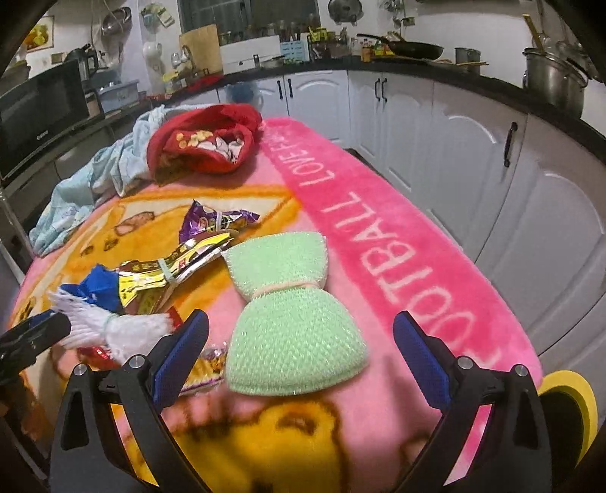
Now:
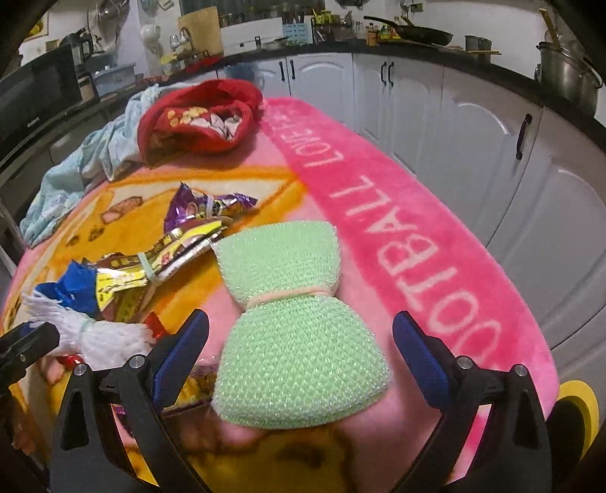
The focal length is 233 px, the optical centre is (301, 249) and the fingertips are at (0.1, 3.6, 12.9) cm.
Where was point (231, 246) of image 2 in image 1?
[238, 252]
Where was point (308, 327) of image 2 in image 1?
[299, 310]
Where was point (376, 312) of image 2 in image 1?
[358, 303]
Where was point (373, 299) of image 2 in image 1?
[356, 293]
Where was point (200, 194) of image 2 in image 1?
[210, 210]
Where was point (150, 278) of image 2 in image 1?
[169, 280]
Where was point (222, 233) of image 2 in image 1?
[230, 242]
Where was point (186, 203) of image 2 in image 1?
[199, 218]
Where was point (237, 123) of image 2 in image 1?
[240, 146]
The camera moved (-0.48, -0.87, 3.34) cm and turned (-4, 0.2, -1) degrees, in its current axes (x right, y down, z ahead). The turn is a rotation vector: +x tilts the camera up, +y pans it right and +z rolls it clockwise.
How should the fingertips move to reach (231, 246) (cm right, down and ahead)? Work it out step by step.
Match in image 1: (238, 252)
Lens distortion: small
Without the rotation = (238, 252) rotated by (4, -0.2, 1) degrees = (237, 235)
Parallax in y = 235 - 246 = -11 px
Pixels from centre = 235 - 249 = -14 px
Depth = (focal length * move down - pixels from centre * move ahead) / parallax = (233 * (-0.87) - (-14) * 3.34) / (-11) = (-202.71 - (-46.76)) / (-11) = -155.95 / (-11) = 14.2 cm
Right of the camera = (x - centre x) * depth / focal length = (231 - 301) * 14.2 / 233 = -4.3 cm
Down from the camera = (y - centre y) * depth / focal length = (246 - 249) * 14.2 / 233 = -0.2 cm
From the fingertips = (right, down, depth) - fingertips = (-4.3, -0.2, 14.2) - (0.1, 3.6, 12.9) = (-4.4, -3.8, 1.3) cm
Is that point where the fingertips would close? no
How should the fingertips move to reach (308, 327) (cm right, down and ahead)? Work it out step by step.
Match in image 1: (299, 310)
Lens distortion: small
Without the rotation = (299, 310) rotated by (4, -0.2, 1) degrees = (297, 293)
Parallax in y = 293 - 327 = -34 px
Pixels from centre = 293 - 249 = 44 px
Depth = (focal length * move down - pixels from centre * move ahead) / parallax = (233 * (-0.87) - 44 * 3.34) / (-34) = (-202.71 - 146.96) / (-34) = -349.67 / (-34) = 10.3 cm
Right of the camera ≈ 0.3 cm
Down from the camera ≈ 3.6 cm
From the fingertips = (right, down, depth) - fingertips = (0.3, 3.6, 10.3) - (0.1, 3.6, 12.9) = (0.2, 0.0, -2.6) cm
Is that point where the fingertips would close? maybe
